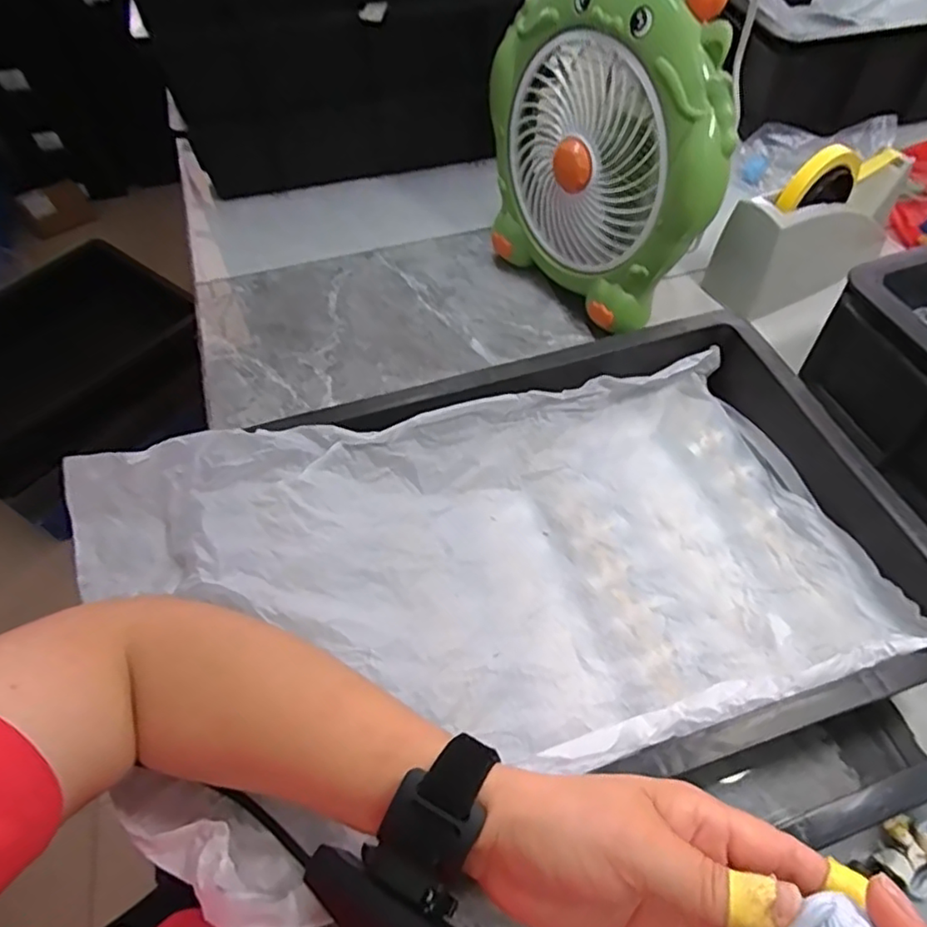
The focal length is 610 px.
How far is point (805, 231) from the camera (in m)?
0.590
